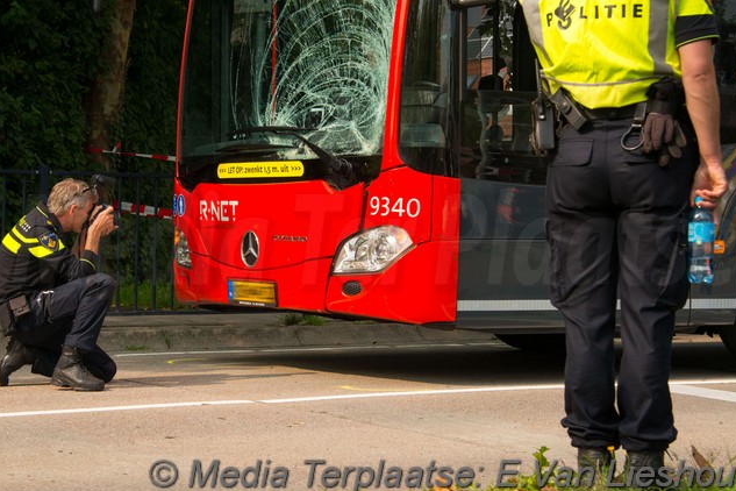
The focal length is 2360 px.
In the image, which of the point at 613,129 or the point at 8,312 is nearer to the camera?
the point at 613,129

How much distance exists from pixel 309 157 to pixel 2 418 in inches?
135

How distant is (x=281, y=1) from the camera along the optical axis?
593 inches

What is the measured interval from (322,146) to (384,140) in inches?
25.2

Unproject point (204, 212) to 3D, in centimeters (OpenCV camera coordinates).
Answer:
(-109, -22, 1568)

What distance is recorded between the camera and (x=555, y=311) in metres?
14.4

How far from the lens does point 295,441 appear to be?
10634mm

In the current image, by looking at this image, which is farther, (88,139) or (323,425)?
(88,139)

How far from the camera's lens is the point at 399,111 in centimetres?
1380

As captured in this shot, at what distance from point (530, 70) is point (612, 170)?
6.03 m

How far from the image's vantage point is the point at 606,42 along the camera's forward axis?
7989mm

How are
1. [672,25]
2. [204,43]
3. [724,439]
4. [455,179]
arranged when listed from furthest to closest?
[204,43], [455,179], [724,439], [672,25]

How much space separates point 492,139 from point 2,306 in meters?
3.04

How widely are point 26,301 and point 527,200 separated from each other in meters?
3.02

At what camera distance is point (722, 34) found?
14.9 metres

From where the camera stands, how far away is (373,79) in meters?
14.1

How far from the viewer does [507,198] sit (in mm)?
13975

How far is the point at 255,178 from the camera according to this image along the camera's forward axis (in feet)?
49.4

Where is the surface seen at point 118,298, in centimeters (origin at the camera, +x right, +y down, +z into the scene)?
(-214, 45, 2027)

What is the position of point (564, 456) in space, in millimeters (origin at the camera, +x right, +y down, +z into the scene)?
(837, 899, 10072)

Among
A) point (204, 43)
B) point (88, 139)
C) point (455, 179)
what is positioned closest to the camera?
point (455, 179)

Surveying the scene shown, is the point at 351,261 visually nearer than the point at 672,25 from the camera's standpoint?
No

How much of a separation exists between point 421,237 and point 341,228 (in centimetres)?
65
